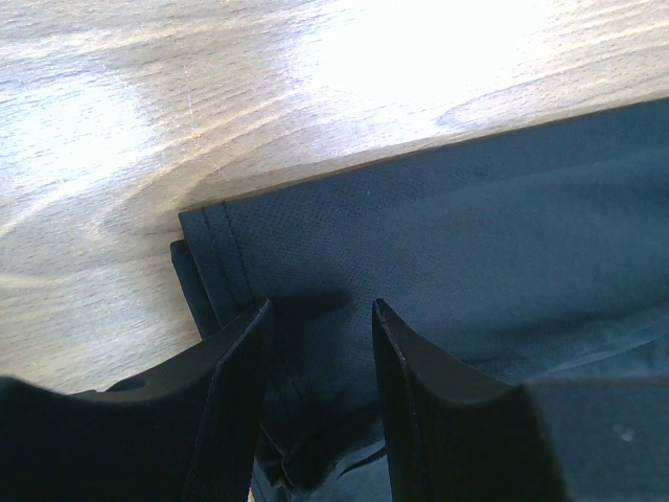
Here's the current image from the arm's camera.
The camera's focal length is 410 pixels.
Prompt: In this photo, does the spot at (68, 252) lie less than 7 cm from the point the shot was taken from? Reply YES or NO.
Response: NO

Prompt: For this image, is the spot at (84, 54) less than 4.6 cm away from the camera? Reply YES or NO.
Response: NO

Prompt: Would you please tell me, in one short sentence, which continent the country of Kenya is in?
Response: Kenya is in Africa.

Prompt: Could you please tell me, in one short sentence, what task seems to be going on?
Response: The gripper seems to be handling or folding a piece of dark fabric.

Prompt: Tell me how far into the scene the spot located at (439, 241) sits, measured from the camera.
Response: 16.5 cm

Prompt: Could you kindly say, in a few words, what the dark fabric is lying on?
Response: A light wooden surface

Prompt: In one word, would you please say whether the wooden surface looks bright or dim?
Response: Bright

